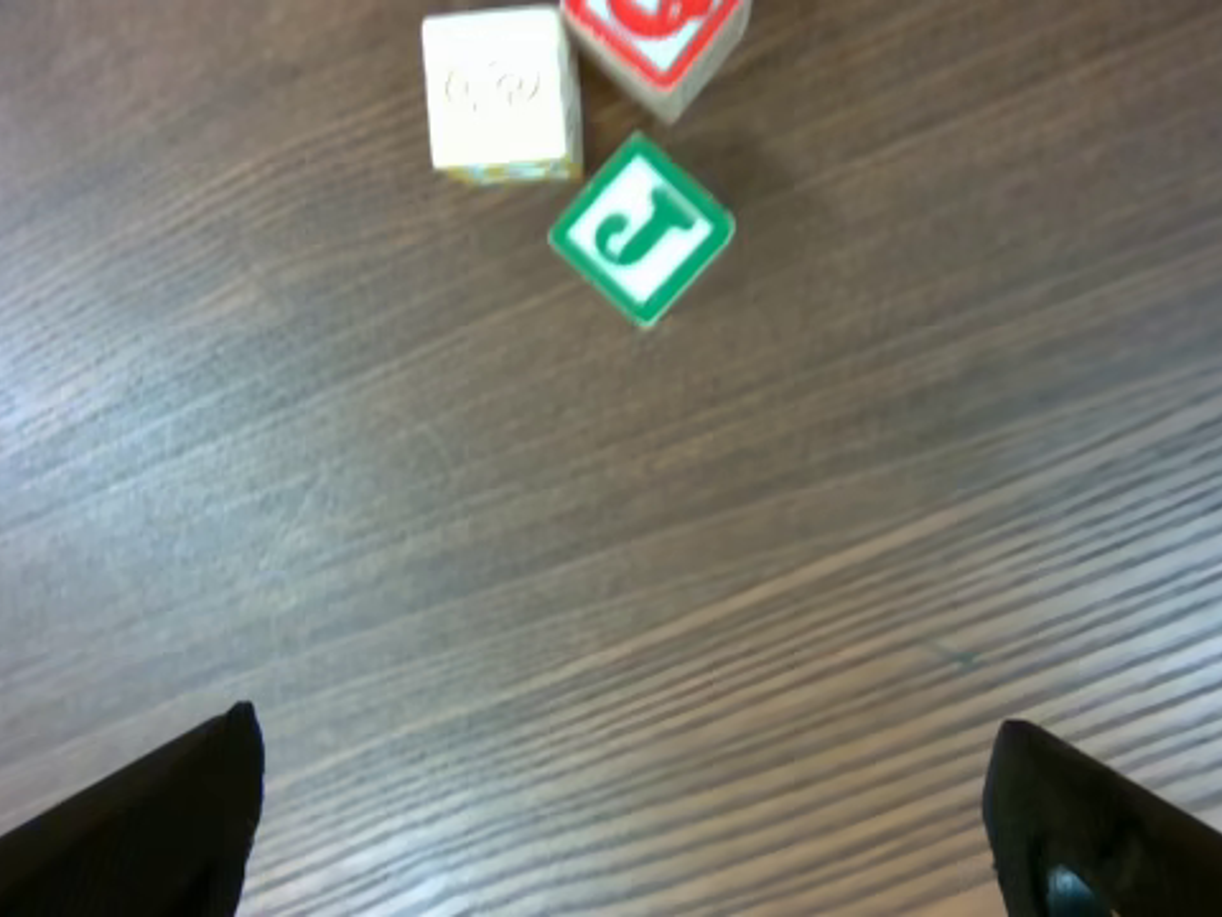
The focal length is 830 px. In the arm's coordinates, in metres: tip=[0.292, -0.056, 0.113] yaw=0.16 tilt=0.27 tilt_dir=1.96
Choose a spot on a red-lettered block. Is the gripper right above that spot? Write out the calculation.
Red-lettered block: at (663, 42)
Going straight down, the gripper lands at: (654, 511)
Gap right in the picture ~ 0.001 m
Gap up in the picture ~ 0.106 m
Picture right, in the arm's axes = (cos(yaw), sin(yaw)) = (cos(0.16), sin(0.16)) = (0.987, 0.159)
Picture up, in the arm's axes = (-sin(yaw), cos(yaw)) = (-0.159, 0.987)
Move = gap right * picture right + gap up * picture up = 0.001 * (0.987, 0.159) + 0.106 * (-0.159, 0.987) = (-0.016, 0.105) m
Target = tip + move = (0.292, -0.056) + (-0.016, 0.105) = (0.276, 0.049) m
Length of the move = sqrt((-0.016)**2 + 0.105**2) = 0.106 m
Lined up (within 0.02 m)? 0.106 >= 0.02, so no
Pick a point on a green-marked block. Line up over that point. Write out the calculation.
Green-marked block: at (645, 230)
Going straight down, the gripper lands at: (654, 511)
Gap right in the picture ~ -0.002 m
Gap up in the picture ~ 0.069 m
Picture right, in the arm's axes = (cos(yaw), sin(yaw)) = (cos(0.16), sin(0.16)) = (0.987, 0.159)
Picture up, in the arm's axes = (-sin(yaw), cos(yaw)) = (-0.159, 0.987)
Move = gap right * picture right + gap up * picture up = -0.002 * (0.987, 0.159) + 0.069 * (-0.159, 0.987) = (-0.013, 0.068) m
Target = tip + move = (0.292, -0.056) + (-0.013, 0.068) = (0.279, 0.012) m
Length of the move = sqrt((-0.013)**2 + 0.068**2) = 0.069 m
Already lined up (within 0.02 m)? 0.069 >= 0.02, so no
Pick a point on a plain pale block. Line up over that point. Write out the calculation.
Plain pale block: at (497, 59)
Going straight down, the gripper lands at: (654, 511)
Gap right in the picture ~ -0.034 m
Gap up in the picture ~ 0.104 m
Picture right, in the arm's axes = (cos(yaw), sin(yaw)) = (cos(0.16), sin(0.16)) = (0.987, 0.159)
Picture up, in the arm's axes = (-sin(yaw), cos(yaw)) = (-0.159, 0.987)
Move = gap right * picture right + gap up * picture up = -0.034 * (0.987, 0.159) + 0.104 * (-0.159, 0.987) = (-0.050, 0.097) m
Target = tip + move = (0.292, -0.056) + (-0.050, 0.097) = (0.242, 0.041) m
Length of the move = sqrt((-0.050)**2 + 0.097**2) = 0.109 m
Already lined up (within 0.02 m)? 0.109 >= 0.02, so no
